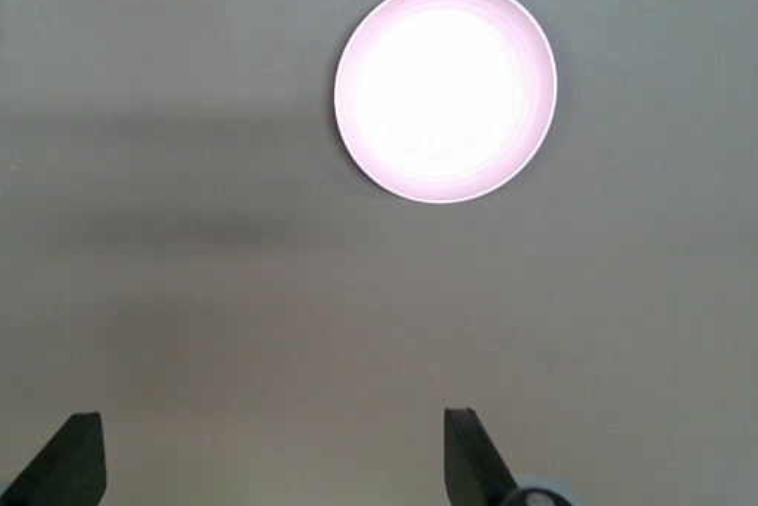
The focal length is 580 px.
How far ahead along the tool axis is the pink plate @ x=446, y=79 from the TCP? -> Approximately 37.7 centimeters.
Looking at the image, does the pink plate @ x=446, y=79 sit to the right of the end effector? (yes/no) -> Yes.
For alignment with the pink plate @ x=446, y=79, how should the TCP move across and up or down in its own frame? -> Right 13.6 centimeters, up 13.5 centimeters.
